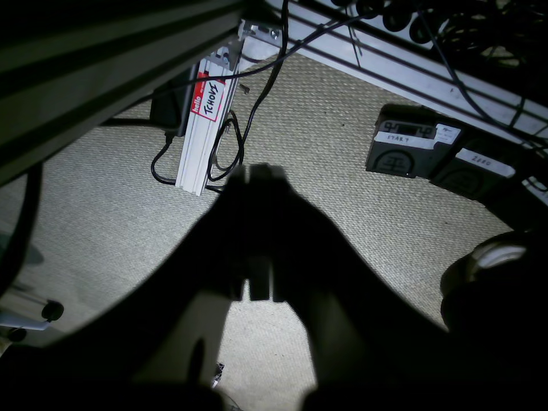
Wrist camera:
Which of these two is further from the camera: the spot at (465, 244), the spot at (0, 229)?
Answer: the spot at (0, 229)
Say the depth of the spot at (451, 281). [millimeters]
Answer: 748 mm
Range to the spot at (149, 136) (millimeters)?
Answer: 708 mm
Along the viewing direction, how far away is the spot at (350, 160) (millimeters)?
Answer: 646 mm
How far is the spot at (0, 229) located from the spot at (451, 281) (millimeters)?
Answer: 1408 mm
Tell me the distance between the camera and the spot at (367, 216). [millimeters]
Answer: 726 mm
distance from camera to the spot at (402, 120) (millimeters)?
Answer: 540 mm
